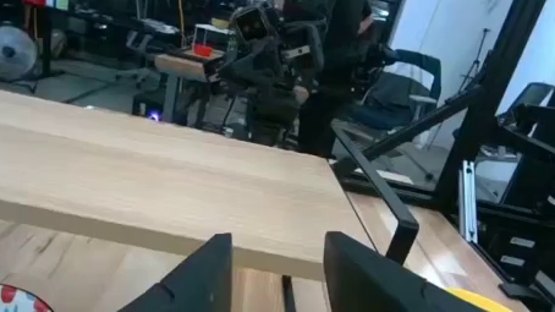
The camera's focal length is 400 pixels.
what is distance of point (407, 94) to the camera
(Unit: mm)
Answer:
3295 mm.
what is distance of point (111, 52) to the camera
(Unit: mm)
Answer:
3859 mm.
what is distance of point (163, 186) to the camera
(Unit: mm)
Answer:
245 mm.
what is distance of point (91, 127) to the camera
(Unit: mm)
Answer:
317 mm.
what is distance of point (181, 53) to the camera
(Unit: mm)
Answer:
2116 mm.
